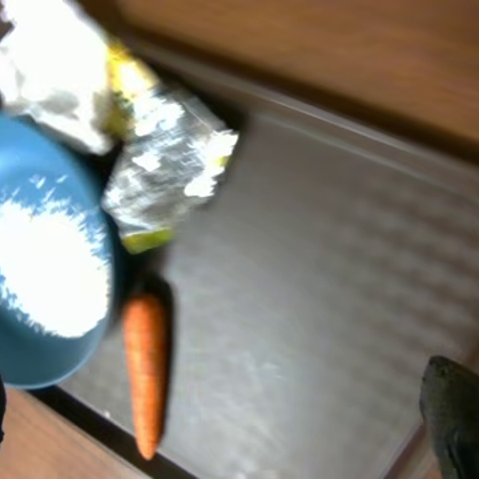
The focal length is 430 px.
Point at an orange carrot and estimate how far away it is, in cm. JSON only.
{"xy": [145, 327], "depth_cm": 30.3}
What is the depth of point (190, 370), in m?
0.321
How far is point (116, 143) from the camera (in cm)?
29.9
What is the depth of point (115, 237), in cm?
27.5
